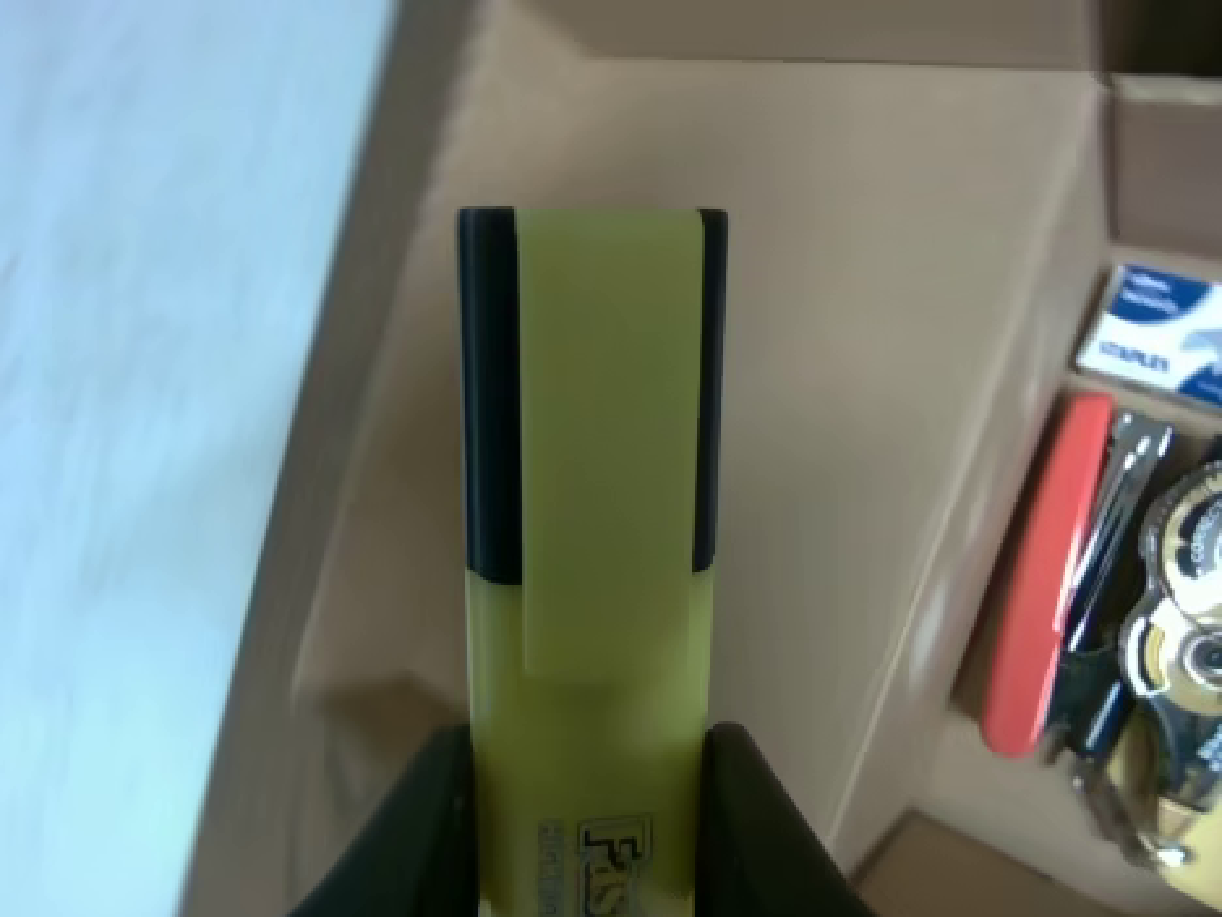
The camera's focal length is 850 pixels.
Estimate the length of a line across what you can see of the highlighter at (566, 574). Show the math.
Actual size ≈ 2.3 cm
Edges: (466, 574), (711, 574)
Size in pixels = 711 - 466 = 245 px
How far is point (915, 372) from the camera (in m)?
0.184
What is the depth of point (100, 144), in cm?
34.3
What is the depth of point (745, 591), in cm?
19.8
